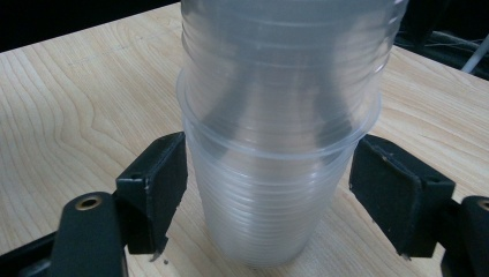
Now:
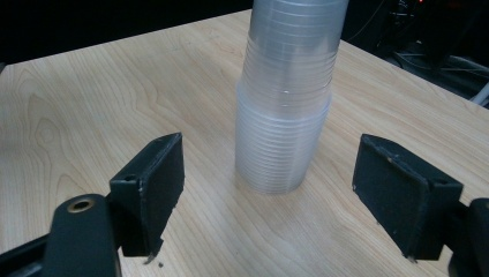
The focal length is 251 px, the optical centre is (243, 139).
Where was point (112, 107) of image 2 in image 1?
[24, 141]
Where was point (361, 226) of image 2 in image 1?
out of view
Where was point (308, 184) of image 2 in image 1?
[318, 238]
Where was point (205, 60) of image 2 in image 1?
[162, 59]
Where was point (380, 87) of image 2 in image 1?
[387, 76]
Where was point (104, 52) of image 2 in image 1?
[23, 58]
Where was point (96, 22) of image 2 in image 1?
[24, 19]
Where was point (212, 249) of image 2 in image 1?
out of view
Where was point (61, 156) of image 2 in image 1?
out of view
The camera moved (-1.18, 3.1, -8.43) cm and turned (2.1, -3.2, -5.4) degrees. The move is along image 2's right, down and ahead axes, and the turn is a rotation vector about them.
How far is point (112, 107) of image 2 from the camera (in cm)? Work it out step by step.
In image 1: (24, 141)
Lens distortion: small
With the camera's turn undone = (24, 141) rotated by (-2.1, 3.2, 5.4) degrees = (48, 131)
Disparity in x = 48 − 112 = -64 px
Pixels from centre = 48 − 243 = -195 px
Depth = (focal length × move right − pixels from centre × move ahead) ÷ disparity = (251 × (-1.18) − (-195) × (-8.43)) ÷ (-64) = (-296.18 − 1643.85) ÷ (-64) = -1940.03 ÷ (-64) = 30.3 cm
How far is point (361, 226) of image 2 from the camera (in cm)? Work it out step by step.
In image 1: out of view, so can't triangulate
Depth ≈ 21.0 cm
